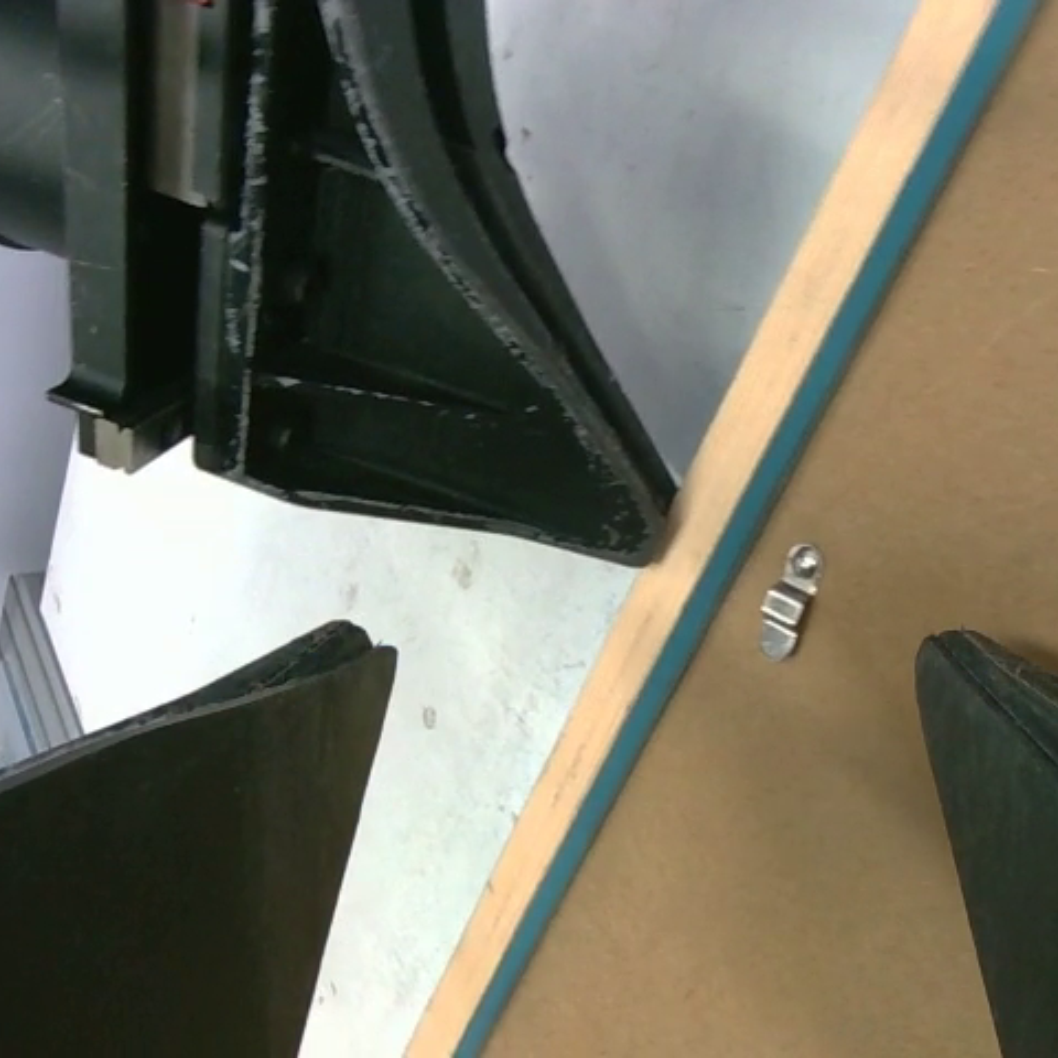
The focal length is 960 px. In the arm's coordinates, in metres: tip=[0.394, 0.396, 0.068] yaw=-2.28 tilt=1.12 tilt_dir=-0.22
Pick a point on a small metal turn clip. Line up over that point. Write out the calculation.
Small metal turn clip: at (787, 600)
Going straight down, the gripper lands at: (804, 632)
Offset right in the image ≈ -0.003 m
Offset up in the image ≈ 0.005 m
Image right, in the arm's axes = (cos(yaw), sin(yaw)) = (cos(-2.28), sin(-2.28)) = (-0.651, -0.759)
Image up, in the arm's axes = (-sin(yaw), cos(yaw)) = (0.759, -0.651)
Move = offset right × image right + offset up × image up = -0.003 × (-0.651, -0.759) + 0.005 × (0.759, -0.651) = (0.006, -0.001) m
Target = tip + move = (0.394, 0.396) + (0.006, -0.001) = (0.400, 0.395) m
Length of the move = √(0.006² + (-0.001)²) = 0.006 m
Lined up already (within 0.02 m)? 0.006 < 0.02, so yes
